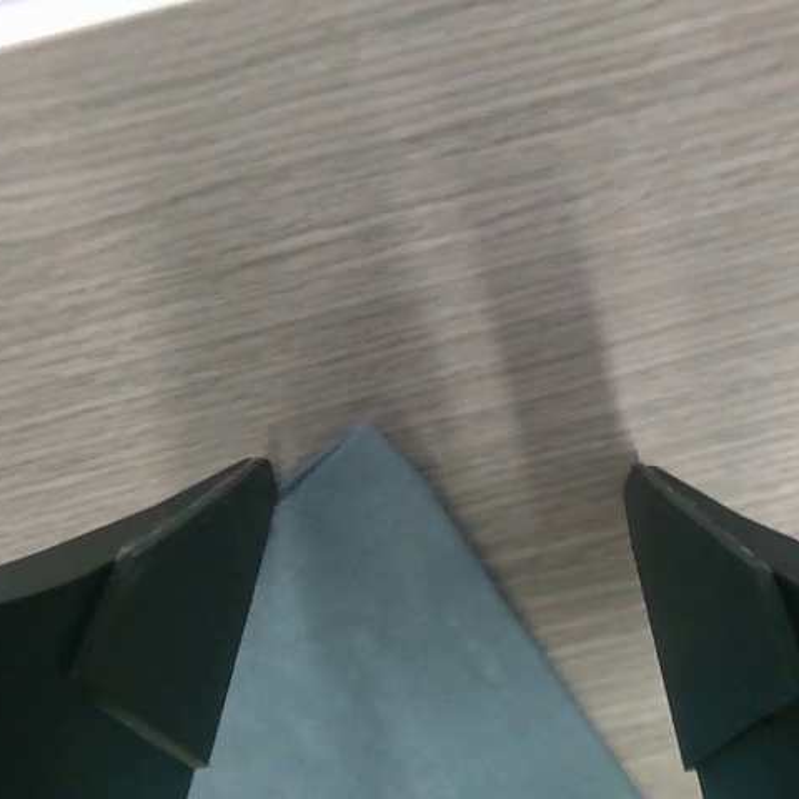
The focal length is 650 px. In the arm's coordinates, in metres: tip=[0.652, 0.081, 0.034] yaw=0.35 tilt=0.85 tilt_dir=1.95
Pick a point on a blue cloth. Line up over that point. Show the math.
Blue cloth: at (390, 678)
Going straight down, the gripper lands at: (446, 473)
Gap right in the image ≈ -0.014 m
Gap up in the image ≈ -0.050 m
Image right, in the arm's axes = (cos(yaw), sin(yaw)) = (cos(0.35), sin(0.35)) = (0.939, 0.343)
Image up, in the arm's axes = (-sin(yaw), cos(yaw)) = (-0.343, 0.939)
Move = gap right × image right + gap up × image up = -0.014 × (0.939, 0.343) + (-0.050) × (-0.343, 0.939) = (0.004, -0.052) m
New position = tip + move = (0.652, 0.081) + (0.004, -0.052) = (0.656, 0.029) m
Length of the move = √(0.004² + (-0.052)²) = 0.052 m
Lined up already (within 0.02 m)? 0.052 ≥ 0.02, so no
